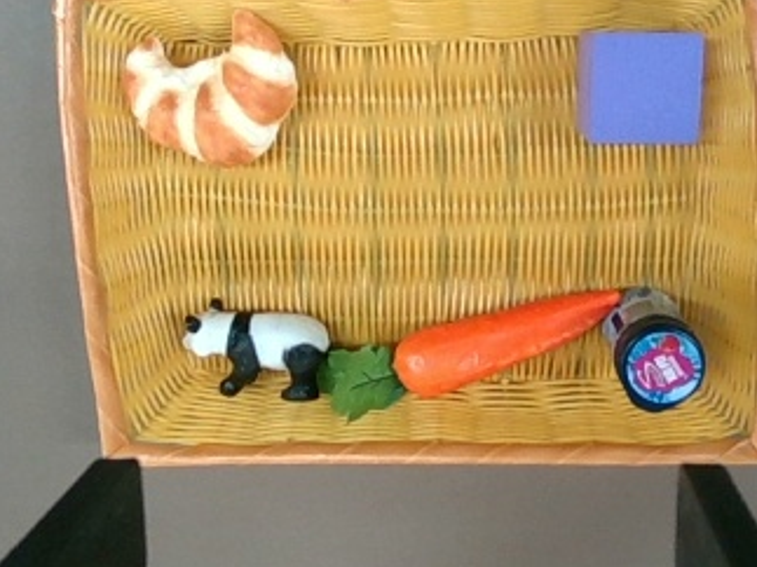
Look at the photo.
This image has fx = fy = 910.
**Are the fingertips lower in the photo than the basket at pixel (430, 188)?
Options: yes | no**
yes

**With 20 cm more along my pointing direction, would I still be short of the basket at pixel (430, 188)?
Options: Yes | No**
Yes

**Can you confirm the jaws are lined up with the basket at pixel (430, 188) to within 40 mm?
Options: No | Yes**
Yes

